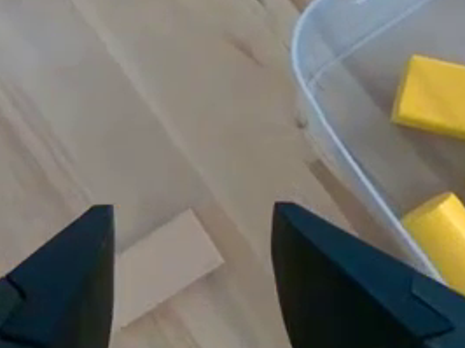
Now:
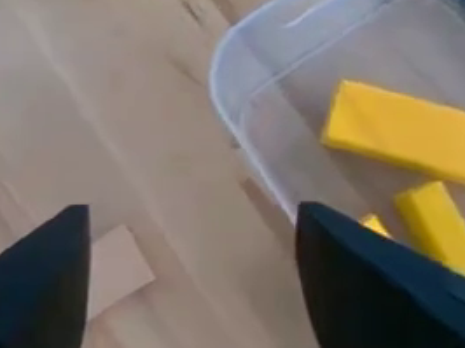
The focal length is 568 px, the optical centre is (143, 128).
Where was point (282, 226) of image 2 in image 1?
[351, 208]
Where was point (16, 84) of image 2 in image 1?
[75, 70]
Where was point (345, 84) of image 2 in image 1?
[415, 60]
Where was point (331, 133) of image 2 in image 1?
[401, 111]
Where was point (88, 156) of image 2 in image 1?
[150, 141]
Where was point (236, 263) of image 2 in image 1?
hidden
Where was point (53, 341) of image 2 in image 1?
on the gripper
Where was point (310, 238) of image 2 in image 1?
on the gripper
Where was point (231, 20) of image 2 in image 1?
out of view
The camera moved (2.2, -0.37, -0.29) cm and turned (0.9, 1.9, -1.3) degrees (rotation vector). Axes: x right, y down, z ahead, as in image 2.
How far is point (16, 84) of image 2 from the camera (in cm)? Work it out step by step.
Match in image 1: (75, 70)
Lens distortion: small
With the camera's turn undone = (75, 70) rotated by (-0.9, -1.9, 1.3) degrees = (57, 77)
Shift in x = 57 - 16 = 41 px
Pixels from centre = 57 - 143 = -86 px
Depth = (focal length * move right - pixels from centre * move ahead) / shift = (568 * 2.2 - (-86) * (-0.29)) / 41 = (1249.6 - 24.94) / 41 = 1224.66 / 41 = 29.9 cm
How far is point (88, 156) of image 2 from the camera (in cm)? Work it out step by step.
Match in image 1: (150, 141)
Lens distortion: small
With the camera's turn undone = (150, 141) rotated by (-0.9, -1.9, 1.3) degrees = (131, 150)
Shift in x = 131 - 88 = 43 px
Pixels from centre = 131 - 143 = -12 px
Depth = (focal length * move right - pixels from centre * move ahead) / shift = (568 * 2.2 - (-12) * (-0.29)) / 43 = (1249.6 - 3.48) / 43 = 1246.12 / 43 = 29.0 cm
